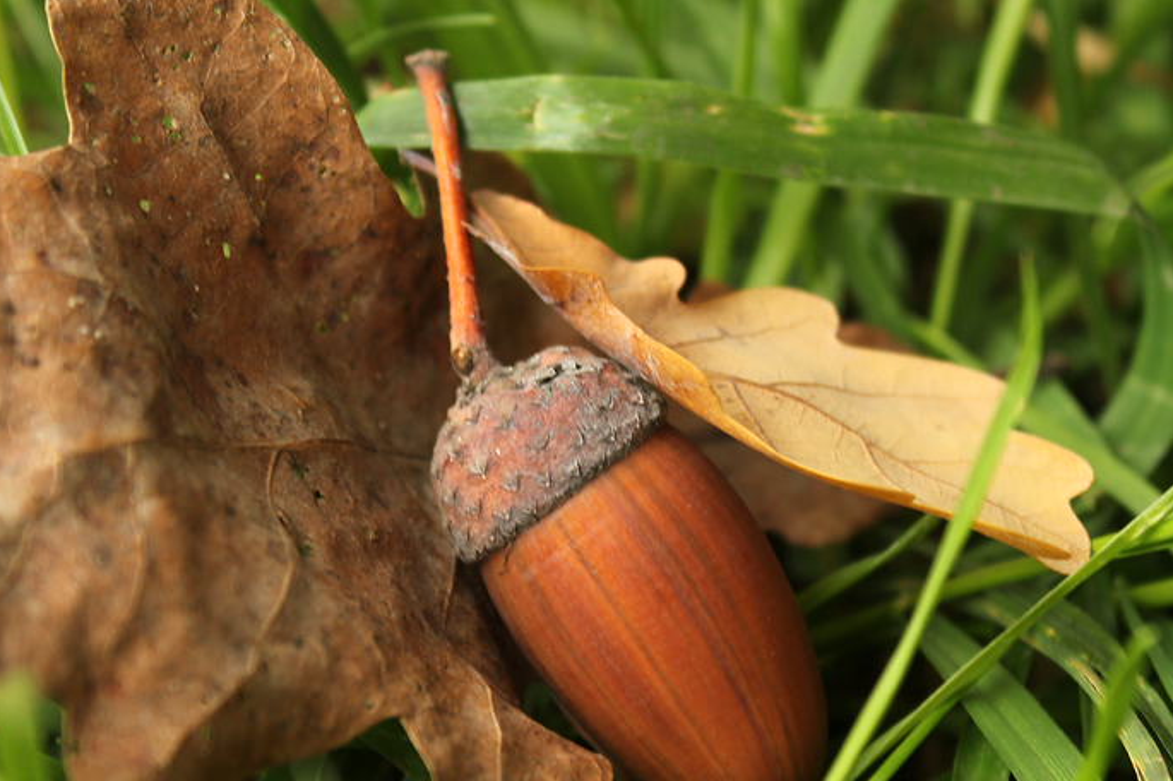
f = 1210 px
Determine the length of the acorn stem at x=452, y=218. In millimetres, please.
21 millimetres

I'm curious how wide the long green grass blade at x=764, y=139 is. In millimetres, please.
5 millimetres

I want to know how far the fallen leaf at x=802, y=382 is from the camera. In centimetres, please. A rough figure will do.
8 centimetres

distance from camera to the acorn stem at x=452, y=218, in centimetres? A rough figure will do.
8 centimetres

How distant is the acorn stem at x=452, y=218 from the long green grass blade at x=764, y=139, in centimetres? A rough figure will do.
2 centimetres

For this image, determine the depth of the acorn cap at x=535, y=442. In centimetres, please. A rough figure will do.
7 centimetres

